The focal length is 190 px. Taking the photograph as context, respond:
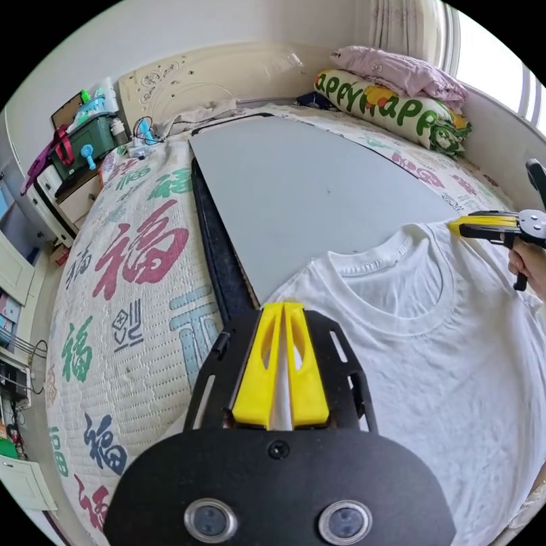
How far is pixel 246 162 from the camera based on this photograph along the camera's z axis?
1.564 ft

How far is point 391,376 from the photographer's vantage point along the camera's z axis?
0.513 ft

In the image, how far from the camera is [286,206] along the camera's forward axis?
1.097 ft

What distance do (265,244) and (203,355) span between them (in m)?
0.174

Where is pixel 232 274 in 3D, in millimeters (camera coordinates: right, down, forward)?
(-56, 2, 260)

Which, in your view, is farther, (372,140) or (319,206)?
(372,140)

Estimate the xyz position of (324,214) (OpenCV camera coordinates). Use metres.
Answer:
(0.087, -0.102, 0.315)

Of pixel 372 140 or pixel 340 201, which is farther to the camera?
pixel 372 140

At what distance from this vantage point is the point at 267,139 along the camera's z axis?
0.601m

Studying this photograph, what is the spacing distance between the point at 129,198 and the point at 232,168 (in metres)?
0.367

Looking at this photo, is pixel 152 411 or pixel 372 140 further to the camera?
pixel 372 140

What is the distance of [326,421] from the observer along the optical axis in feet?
0.171

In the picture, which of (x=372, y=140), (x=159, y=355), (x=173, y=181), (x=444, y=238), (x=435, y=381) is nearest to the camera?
(x=435, y=381)

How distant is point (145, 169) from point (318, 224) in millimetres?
819

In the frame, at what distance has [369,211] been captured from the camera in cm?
31.7

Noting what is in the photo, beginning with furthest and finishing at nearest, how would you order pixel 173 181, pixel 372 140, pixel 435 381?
pixel 372 140 → pixel 173 181 → pixel 435 381

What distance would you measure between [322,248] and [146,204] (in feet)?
1.586

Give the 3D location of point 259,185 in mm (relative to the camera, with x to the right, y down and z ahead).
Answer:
(-30, -188, 391)

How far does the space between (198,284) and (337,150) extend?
55.5 centimetres

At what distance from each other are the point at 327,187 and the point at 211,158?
1.276 feet

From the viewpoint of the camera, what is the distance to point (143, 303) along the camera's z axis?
25.9cm

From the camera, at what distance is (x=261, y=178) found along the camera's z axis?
1.340ft

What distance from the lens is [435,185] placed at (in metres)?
0.437
